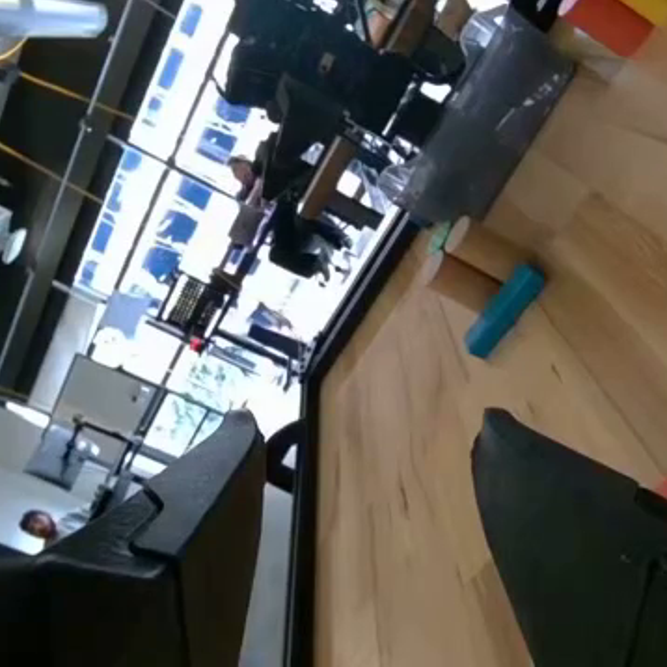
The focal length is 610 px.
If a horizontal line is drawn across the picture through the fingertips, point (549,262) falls above it.
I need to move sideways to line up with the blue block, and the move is 12.7 cm right.
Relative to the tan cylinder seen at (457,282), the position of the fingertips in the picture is lower.
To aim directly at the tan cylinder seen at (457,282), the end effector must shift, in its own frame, down.
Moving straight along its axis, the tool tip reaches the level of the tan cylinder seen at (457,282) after 35.4 cm.
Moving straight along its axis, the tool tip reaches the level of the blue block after 29.1 cm.
